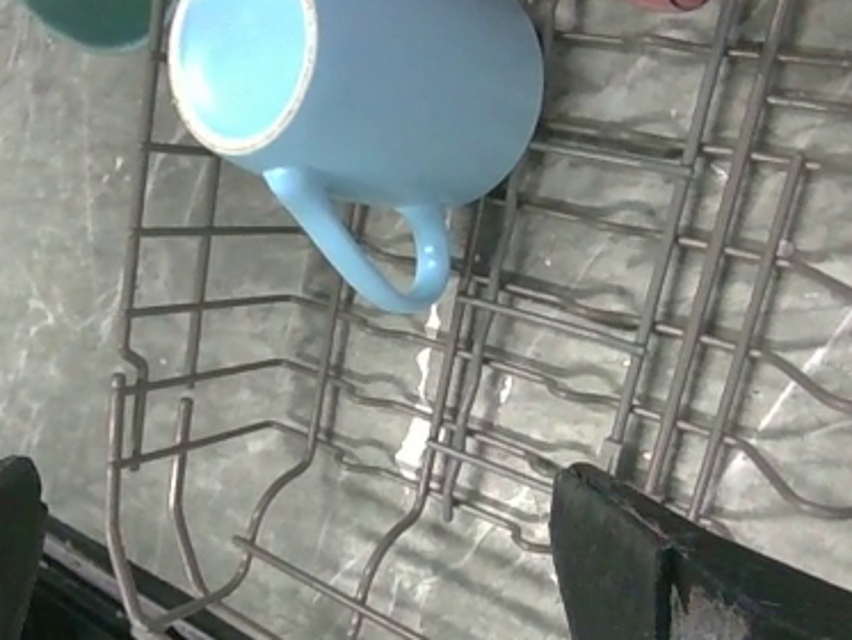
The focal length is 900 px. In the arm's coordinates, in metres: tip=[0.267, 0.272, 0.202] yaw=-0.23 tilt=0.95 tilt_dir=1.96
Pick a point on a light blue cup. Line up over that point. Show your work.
Light blue cup: pixel (355, 69)
Going straight down, the gripper lands at: (677, 356)
Offset right in the picture ≈ -0.057 m
Offset up in the picture ≈ 0.081 m
Picture right, in the arm's axes = (cos(yaw), sin(yaw)) = (cos(-0.23), sin(-0.23)) = (0.974, -0.228)
Picture up, in the arm's axes = (-sin(yaw), cos(yaw)) = (0.228, 0.974)
Move = offset right × picture right + offset up × picture up = -0.057 × (0.974, -0.228) + 0.081 × (0.228, 0.974) = (-0.037, 0.092) m
New position = tip + move = (0.267, 0.272) + (-0.037, 0.092) = (0.230, 0.364) m
Length of the move = √((-0.037)² + 0.092²) = 0.099 m
Already lined up (within 0.02 m)? 0.099 ≥ 0.02, so no
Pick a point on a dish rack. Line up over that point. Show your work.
Dish rack: pixel (748, 291)
Going straight down, the gripper lands at: (677, 356)
Offset right in the picture ≈ 0.019 m
Offset up in the picture ≈ 0.022 m
Picture right, in the arm's axes = (cos(yaw), sin(yaw)) = (cos(-0.23), sin(-0.23)) = (0.974, -0.228)
Picture up, in the arm's axes = (-sin(yaw), cos(yaw)) = (0.228, 0.974)
Move = offset right × picture right + offset up × picture up = 0.019 × (0.974, -0.228) + 0.022 × (0.228, 0.974) = (0.024, 0.017) m
New position = tip + move = (0.267, 0.272) + (0.024, 0.017) = (0.291, 0.289) m
Length of the move = √(0.024² + 0.017²) = 0.029 m
Already lined up (within 0.02 m)? 0.029 ≥ 0.02, so no
